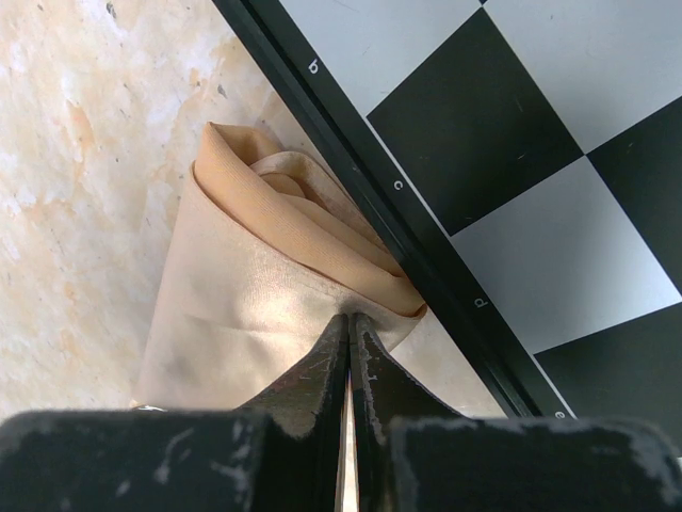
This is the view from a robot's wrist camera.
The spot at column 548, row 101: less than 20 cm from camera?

yes

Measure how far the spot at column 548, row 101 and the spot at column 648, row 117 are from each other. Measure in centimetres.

1.8 cm

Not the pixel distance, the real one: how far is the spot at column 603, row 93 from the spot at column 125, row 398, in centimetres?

30.2 cm

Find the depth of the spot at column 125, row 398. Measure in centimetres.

29.2 cm

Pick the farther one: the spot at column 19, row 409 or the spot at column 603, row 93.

the spot at column 19, row 409

